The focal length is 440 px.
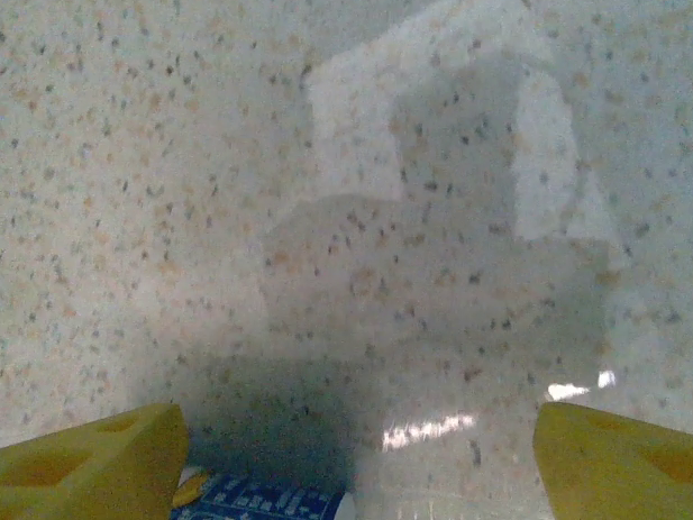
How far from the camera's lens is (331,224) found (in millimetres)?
107

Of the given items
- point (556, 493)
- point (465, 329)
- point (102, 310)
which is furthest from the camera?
point (102, 310)

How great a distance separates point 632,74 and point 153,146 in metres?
0.109

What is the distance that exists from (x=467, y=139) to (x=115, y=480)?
3.59 inches

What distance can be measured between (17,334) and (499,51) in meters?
0.161

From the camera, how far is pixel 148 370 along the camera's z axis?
5.25 inches

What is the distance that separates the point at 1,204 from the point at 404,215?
117mm

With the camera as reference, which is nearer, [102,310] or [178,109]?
[178,109]

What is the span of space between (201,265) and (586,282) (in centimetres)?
9.6

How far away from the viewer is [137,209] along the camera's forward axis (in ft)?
0.388

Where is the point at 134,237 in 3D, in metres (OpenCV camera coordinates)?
(-0.058, -0.006, 0.121)

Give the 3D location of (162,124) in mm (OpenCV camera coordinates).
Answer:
(-46, -34, 110)

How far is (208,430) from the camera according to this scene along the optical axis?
135 millimetres

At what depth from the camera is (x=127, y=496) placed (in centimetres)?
7.2

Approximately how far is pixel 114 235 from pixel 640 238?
0.431 ft

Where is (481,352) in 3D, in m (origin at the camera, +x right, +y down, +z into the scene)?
(0.033, 0.023, 0.108)

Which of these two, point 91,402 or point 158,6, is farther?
point 91,402

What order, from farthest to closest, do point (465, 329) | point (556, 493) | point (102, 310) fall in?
point (102, 310) > point (465, 329) > point (556, 493)

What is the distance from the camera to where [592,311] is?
0.099m

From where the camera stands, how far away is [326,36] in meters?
0.096

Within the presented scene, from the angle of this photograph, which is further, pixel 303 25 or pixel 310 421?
pixel 310 421

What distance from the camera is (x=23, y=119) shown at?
11.8cm

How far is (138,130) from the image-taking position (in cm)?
11.2
